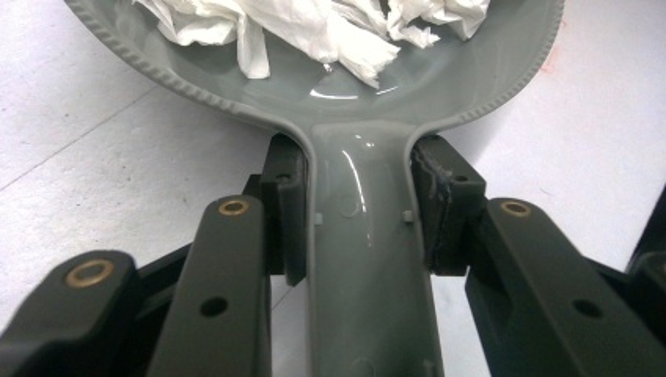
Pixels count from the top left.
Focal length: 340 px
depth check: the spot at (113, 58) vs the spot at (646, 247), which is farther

The spot at (646, 247).

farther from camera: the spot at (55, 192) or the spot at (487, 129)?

The spot at (487, 129).

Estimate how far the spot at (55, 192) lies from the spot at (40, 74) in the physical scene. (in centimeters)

4.8 centimeters.

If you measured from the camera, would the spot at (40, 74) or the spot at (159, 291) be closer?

The spot at (159, 291).

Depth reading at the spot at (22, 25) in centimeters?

13.0 centimeters.

